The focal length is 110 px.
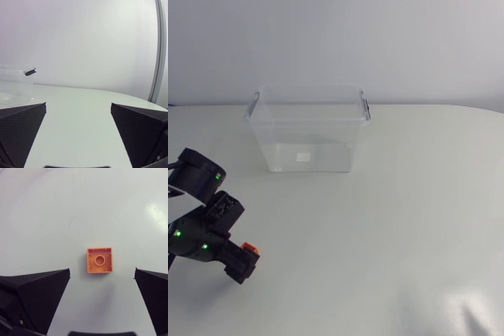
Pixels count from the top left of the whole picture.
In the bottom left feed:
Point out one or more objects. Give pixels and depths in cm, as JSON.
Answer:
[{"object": "orange duplo brick", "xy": [99, 259], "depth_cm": 13.3}]

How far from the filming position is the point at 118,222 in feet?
0.493

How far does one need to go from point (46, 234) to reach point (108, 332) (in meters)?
0.195

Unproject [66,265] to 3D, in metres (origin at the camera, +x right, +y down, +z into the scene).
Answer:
(-0.028, 0.021, 0.161)

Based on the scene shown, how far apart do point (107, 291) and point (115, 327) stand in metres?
0.069

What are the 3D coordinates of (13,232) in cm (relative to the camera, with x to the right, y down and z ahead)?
(-16.2, -3.9, 19.8)

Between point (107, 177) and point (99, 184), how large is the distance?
0.082 ft

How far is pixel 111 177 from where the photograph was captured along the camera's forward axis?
6.38 inches

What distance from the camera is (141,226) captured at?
142 mm

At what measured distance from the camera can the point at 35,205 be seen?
191 mm

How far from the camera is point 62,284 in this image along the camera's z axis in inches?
3.76

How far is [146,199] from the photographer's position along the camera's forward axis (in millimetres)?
143

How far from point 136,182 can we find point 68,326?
0.953ft

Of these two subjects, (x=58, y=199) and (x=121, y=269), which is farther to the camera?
(x=58, y=199)

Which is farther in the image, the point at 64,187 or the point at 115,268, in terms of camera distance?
the point at 64,187

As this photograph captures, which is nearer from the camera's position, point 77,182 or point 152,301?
point 152,301

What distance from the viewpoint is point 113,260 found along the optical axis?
0.147 metres

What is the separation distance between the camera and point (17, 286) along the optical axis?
46 millimetres
